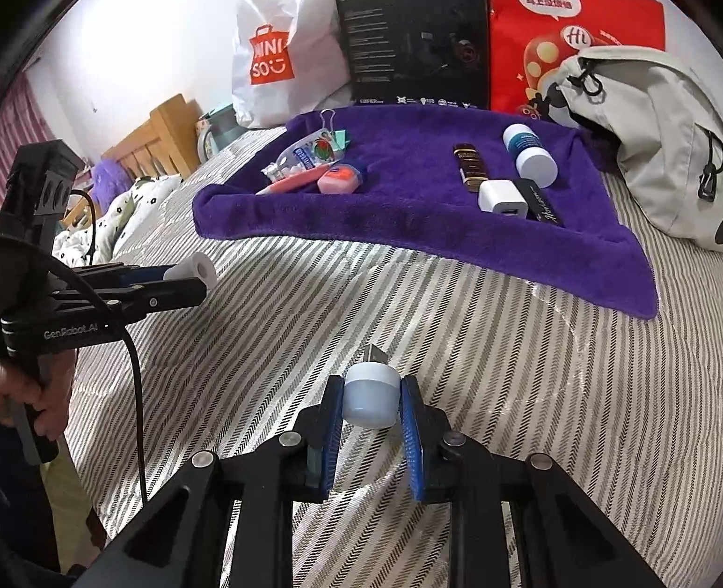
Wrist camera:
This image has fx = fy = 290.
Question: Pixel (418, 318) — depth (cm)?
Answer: 16 centimeters.

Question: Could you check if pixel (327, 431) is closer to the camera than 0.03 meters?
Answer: No.

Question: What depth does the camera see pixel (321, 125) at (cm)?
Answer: 33 centimeters.

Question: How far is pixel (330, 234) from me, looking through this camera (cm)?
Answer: 21 centimeters.

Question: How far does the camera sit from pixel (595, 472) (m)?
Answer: 0.09 meters.

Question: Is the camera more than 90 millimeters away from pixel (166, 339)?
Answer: Yes.

